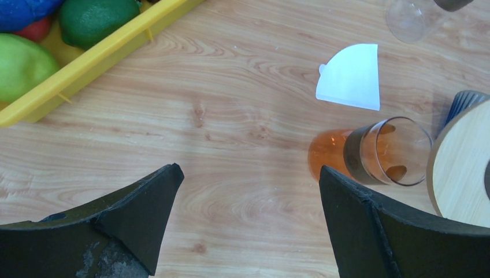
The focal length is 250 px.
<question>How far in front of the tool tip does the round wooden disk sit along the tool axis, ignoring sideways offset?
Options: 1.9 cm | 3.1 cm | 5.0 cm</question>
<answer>1.9 cm</answer>
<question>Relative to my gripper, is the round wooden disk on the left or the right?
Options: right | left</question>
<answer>right</answer>
